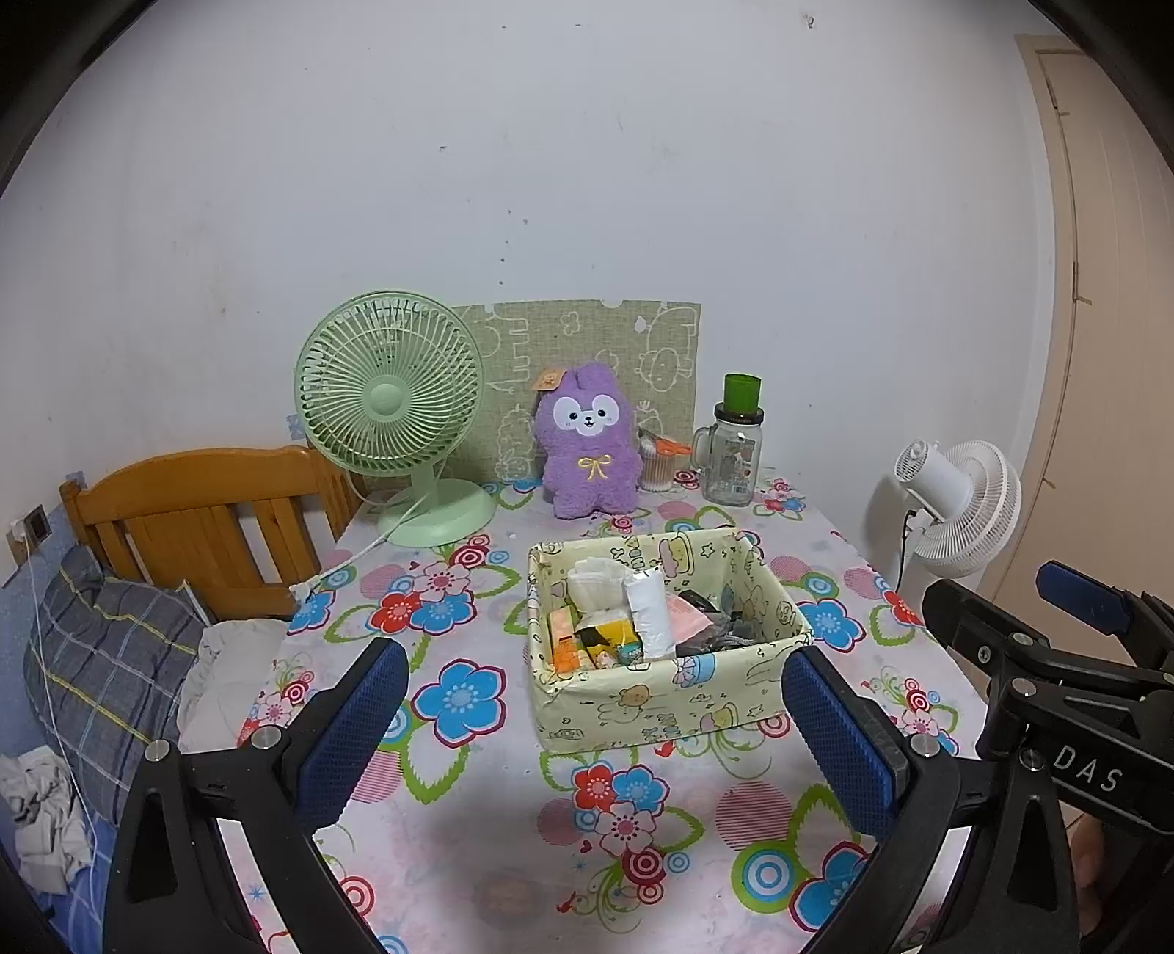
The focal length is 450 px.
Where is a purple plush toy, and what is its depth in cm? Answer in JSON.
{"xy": [585, 419], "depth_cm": 60.3}
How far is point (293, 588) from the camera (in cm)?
44.4
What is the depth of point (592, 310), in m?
0.619
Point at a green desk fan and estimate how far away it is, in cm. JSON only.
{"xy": [389, 376], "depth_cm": 40.9}
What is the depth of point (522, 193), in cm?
51.8
